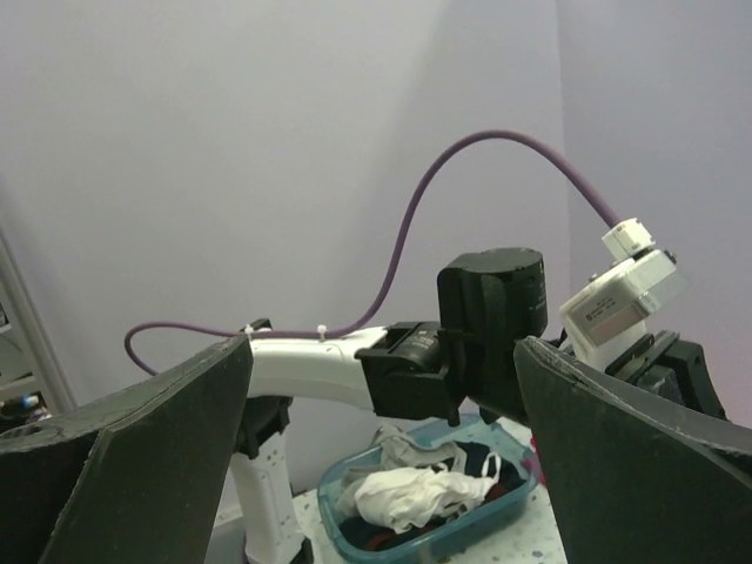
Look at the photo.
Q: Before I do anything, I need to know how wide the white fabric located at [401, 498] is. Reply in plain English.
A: That'd be about 0.077 meters.
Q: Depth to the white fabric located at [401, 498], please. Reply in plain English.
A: 0.710 meters or so.
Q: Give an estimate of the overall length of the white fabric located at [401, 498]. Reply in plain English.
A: It's 0.223 meters long.
